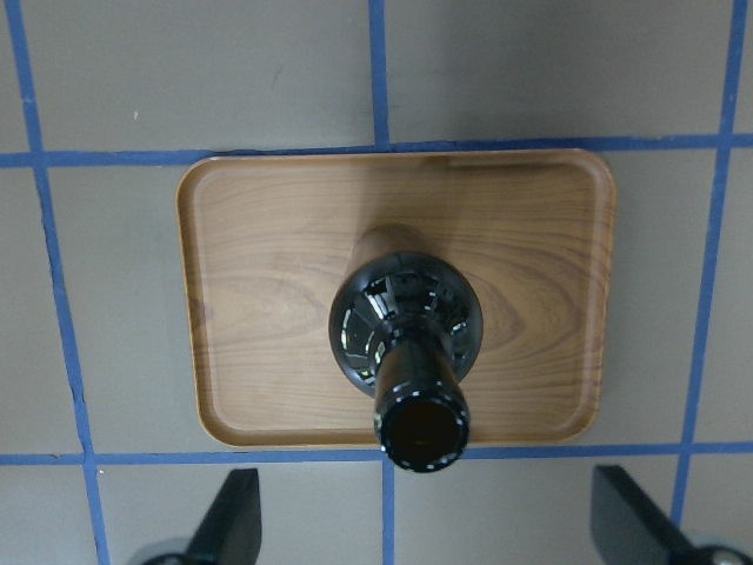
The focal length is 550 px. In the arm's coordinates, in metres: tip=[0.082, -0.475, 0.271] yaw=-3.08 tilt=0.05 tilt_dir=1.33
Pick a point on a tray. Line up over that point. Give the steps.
Tray: at (521, 220)
Spot straight below the gripper: (415, 421)
Offset right in the picture: about 0.092 m
Offset up in the picture: about 0.061 m
Picture right, in the arm's axes = (cos(yaw), sin(yaw)) = (cos(-3.08), sin(-3.08)) = (-0.998, -0.062)
Picture up, in the arm's axes = (-sin(yaw), cos(yaw)) = (0.062, -0.998)
Move = offset right * picture right + offset up * picture up = 0.092 * (-0.998, -0.062) + 0.061 * (0.062, -0.998) = (-0.088, -0.067) m
Goal = tip + move = (0.082, -0.475) + (-0.088, -0.067) = (-0.006, -0.542) m
Distance to move = sqrt((-0.088)^2 + (-0.067)^2) = 0.111 m
Lined up to begin with (within 0.02 m)? 0.111 >= 0.02, so no
